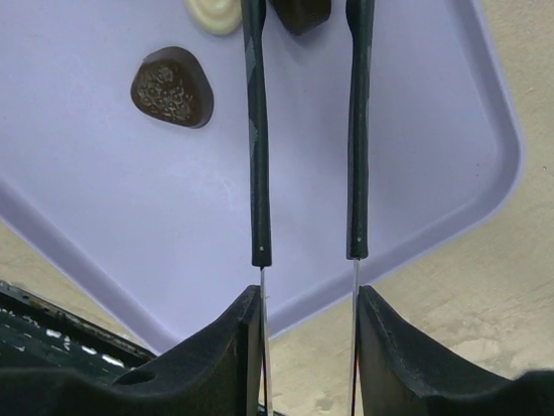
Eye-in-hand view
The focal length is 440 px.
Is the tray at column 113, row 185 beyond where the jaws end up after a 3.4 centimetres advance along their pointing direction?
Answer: Yes.
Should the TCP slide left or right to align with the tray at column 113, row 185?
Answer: The tray at column 113, row 185 is positioned to the gripper's left.
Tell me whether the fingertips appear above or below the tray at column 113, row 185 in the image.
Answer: In the image, the fingertips are below the tray at column 113, row 185.
